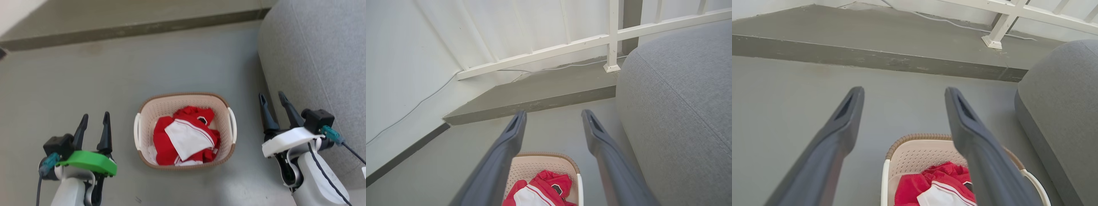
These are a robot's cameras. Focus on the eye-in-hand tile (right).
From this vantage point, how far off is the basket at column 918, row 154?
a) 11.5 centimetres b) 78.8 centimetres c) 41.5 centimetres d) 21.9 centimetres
c)
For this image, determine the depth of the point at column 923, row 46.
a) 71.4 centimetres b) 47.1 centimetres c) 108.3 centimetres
a)
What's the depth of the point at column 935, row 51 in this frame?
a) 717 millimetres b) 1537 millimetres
a)
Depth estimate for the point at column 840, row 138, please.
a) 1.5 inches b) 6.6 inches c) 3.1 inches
c)
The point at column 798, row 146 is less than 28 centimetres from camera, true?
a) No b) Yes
a)
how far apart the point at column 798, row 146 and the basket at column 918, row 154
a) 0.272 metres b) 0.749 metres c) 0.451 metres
a)
